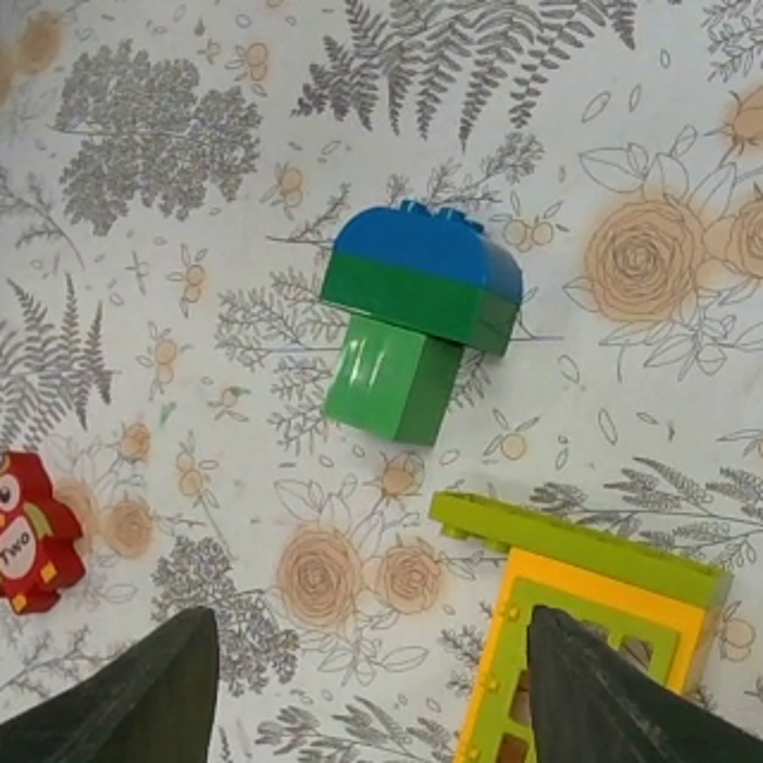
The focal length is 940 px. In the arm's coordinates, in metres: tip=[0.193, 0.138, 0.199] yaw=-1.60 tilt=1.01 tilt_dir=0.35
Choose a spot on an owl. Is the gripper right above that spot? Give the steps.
Owl: at (22, 528)
Going straight down, the gripper lands at: (639, 586)
Gap right in the image ≈ -0.292 m
Gap up in the image ≈ 0.018 m
Image right, in the arm's axes = (cos(yaw), sin(yaw)) = (cos(-1.60), sin(-1.60)) = (-0.029, -1.000)
Image up, in the arm's axes = (-sin(yaw), cos(yaw)) = (1.000, -0.029)
Move = gap right × image right + gap up × image up = -0.292 × (-0.029, -1.000) + 0.018 × (1.000, -0.029) = (0.026, 0.291) m
New position = tip + move = (0.193, 0.138) + (0.026, 0.291) = (0.219, 0.429) m
Length of the move = √(0.026² + 0.291²) = 0.292 m
Lined up (within 0.02 m)? 0.292 ≥ 0.02, so no
